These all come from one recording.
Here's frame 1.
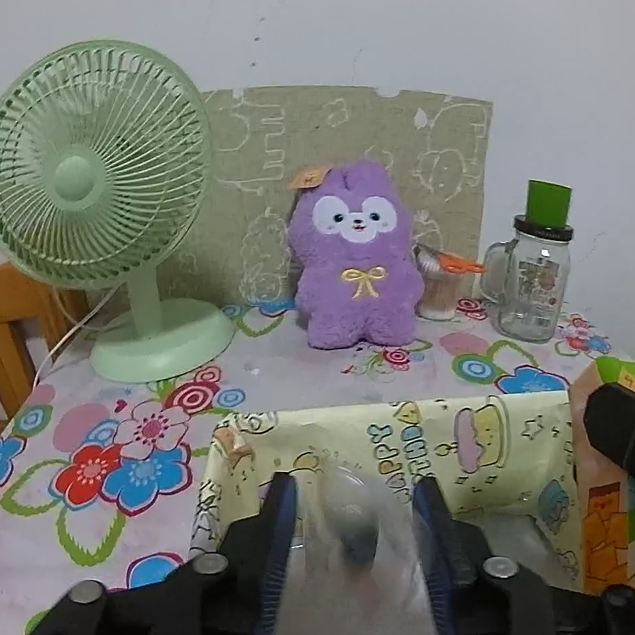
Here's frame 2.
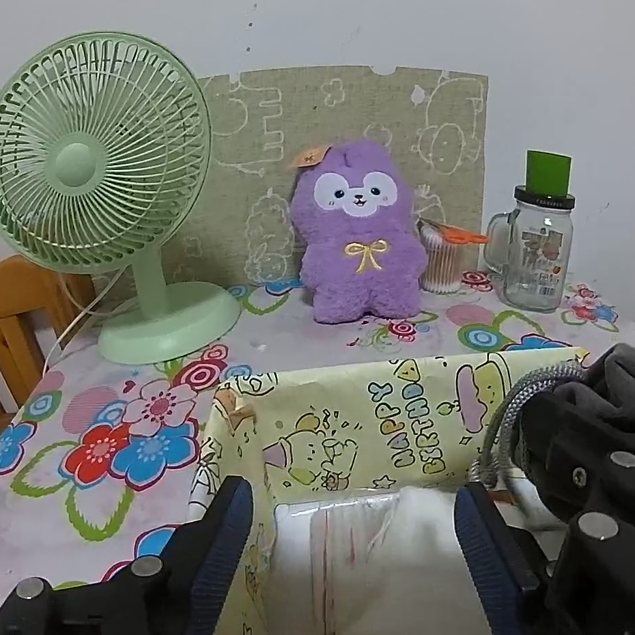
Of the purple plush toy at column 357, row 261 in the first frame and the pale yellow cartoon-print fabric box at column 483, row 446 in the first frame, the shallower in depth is the pale yellow cartoon-print fabric box.
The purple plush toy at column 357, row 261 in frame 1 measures 0.126 m across.
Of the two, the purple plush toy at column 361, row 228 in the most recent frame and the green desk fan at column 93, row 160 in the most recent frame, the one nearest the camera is the green desk fan.
